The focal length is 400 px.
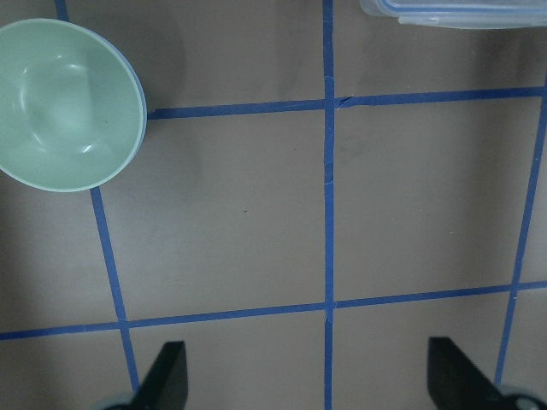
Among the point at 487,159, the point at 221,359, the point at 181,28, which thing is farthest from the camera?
the point at 221,359

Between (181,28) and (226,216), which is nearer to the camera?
(181,28)

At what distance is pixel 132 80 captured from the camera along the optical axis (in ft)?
1.057

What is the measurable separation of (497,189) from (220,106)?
322 millimetres

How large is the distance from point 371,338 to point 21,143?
17.39 inches

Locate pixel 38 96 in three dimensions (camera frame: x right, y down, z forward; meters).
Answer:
(-0.216, -0.099, 0.361)

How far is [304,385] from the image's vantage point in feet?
1.707

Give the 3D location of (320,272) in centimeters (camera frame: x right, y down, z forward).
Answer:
(5.4, 7.9, 46.7)

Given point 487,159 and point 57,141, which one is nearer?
point 57,141

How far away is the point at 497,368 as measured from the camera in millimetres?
541

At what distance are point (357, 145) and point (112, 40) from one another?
0.261m

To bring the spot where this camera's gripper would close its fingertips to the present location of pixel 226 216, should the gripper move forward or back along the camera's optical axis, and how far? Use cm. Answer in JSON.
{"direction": "forward", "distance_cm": 27.4}

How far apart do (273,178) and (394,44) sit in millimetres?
179

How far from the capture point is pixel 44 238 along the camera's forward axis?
1.393 feet

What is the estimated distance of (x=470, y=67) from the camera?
404mm

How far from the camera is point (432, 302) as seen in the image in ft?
1.624

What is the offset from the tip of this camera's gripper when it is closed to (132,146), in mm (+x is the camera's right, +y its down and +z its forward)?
(-139, -110, 195)

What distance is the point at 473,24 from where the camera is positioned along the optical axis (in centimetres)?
33.5

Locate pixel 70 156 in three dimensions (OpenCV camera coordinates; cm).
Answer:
(-19.2, -4.5, 37.3)

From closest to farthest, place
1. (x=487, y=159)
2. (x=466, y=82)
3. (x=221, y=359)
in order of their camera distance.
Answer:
(x=466, y=82) → (x=487, y=159) → (x=221, y=359)

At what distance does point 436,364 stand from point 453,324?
1.384 ft

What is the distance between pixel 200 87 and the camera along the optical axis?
0.389m

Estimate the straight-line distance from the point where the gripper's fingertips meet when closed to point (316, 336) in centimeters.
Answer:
35.4

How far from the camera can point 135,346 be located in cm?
47.8

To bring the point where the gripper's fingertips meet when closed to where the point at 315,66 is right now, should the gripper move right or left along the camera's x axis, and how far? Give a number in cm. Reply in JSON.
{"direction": "right", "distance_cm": 2.8}

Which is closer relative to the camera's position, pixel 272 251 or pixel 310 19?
pixel 310 19

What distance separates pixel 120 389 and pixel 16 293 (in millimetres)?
172
